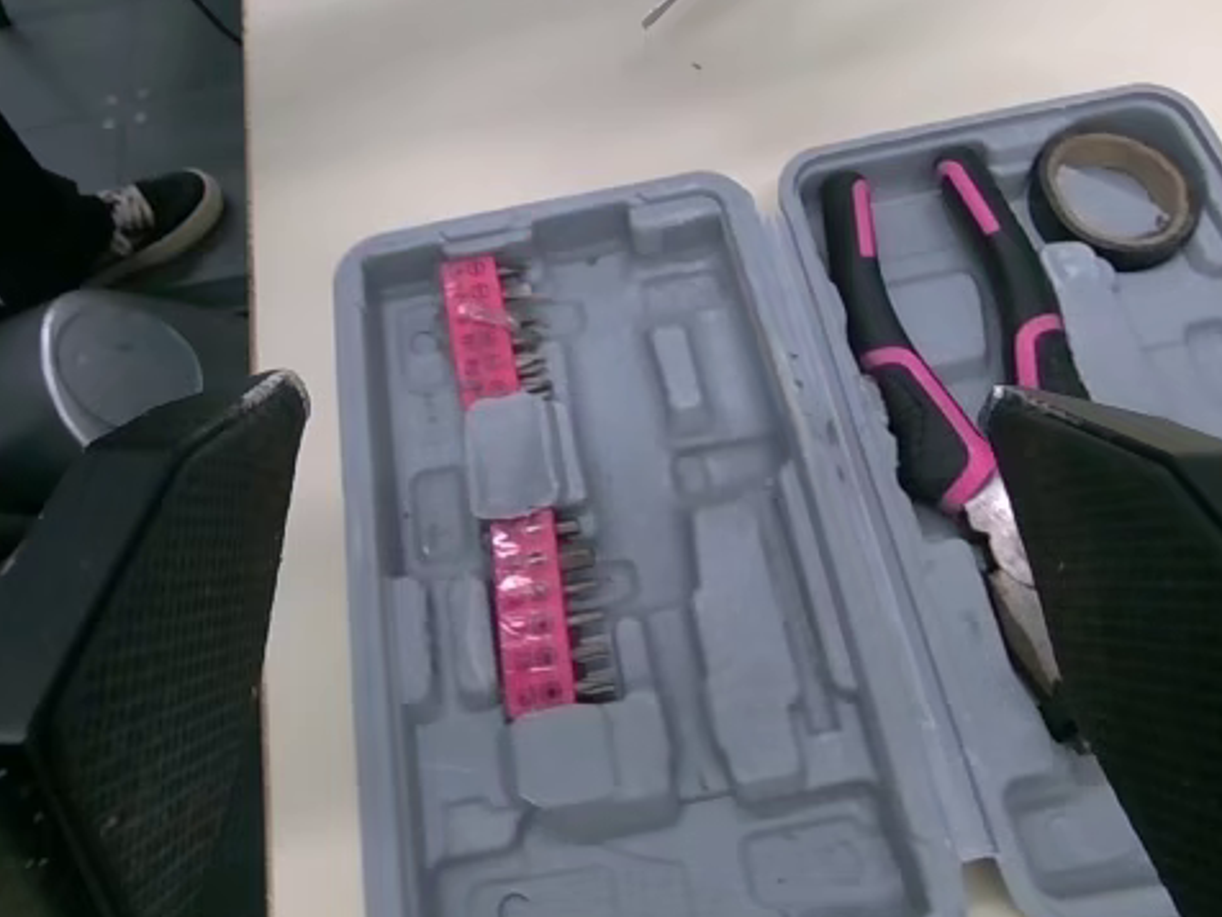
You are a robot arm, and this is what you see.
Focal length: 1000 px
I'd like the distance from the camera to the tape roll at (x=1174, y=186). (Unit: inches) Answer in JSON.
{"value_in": 10.4}

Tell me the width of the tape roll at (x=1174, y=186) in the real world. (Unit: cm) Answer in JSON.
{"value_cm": 4.2}

